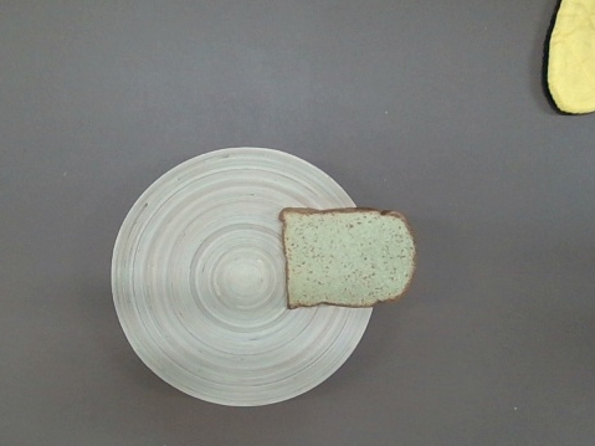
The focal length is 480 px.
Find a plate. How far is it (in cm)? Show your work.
Position in the image: (205, 292)
Edge pixels: (216, 150), (257, 405)
Size in pixels = √((257 − 216)² + (405 − 150)²) = 258 px
Actual size ≈ 29.8 cm
Distance from the camera = focal length × actual size ÷ size in pixels = 480 × 29.8 ÷ 258 = 55.4 cm
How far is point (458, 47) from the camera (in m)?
0.527
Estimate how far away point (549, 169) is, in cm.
55.8
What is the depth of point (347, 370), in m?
0.611
